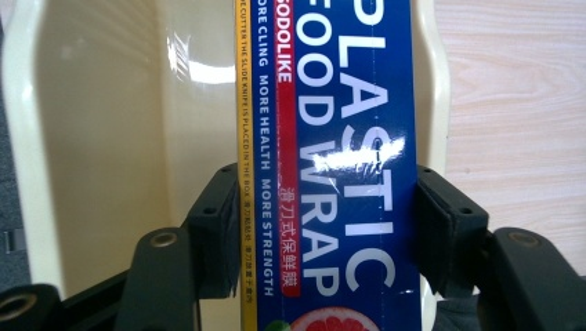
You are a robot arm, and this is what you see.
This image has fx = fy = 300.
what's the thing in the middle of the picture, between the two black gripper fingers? a box of plastic food wrap
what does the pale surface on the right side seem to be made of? light wood or wood-look laminate
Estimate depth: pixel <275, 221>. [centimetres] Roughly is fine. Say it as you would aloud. Eight centimetres
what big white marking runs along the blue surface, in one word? lettering
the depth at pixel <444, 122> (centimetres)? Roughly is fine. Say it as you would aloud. Thirteen centimetres
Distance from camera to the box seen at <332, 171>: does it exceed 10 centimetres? No
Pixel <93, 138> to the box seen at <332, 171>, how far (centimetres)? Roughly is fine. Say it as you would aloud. Twelve centimetres
